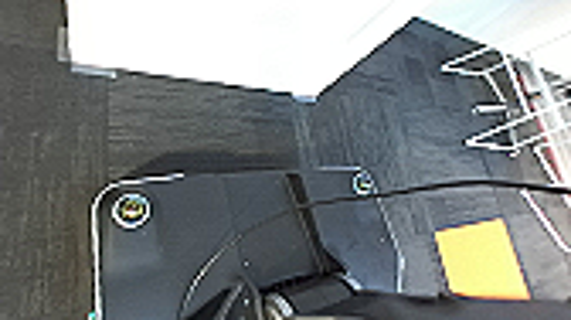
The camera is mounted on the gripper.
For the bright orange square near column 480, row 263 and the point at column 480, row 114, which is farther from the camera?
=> the point at column 480, row 114
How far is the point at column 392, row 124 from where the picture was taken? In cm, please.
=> 146.6 cm
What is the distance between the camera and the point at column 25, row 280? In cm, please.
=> 63.1 cm
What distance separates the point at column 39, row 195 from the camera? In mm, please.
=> 684 mm
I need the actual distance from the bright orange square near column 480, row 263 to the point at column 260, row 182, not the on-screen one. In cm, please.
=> 131.7 cm
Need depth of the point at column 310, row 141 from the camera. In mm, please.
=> 1167 mm
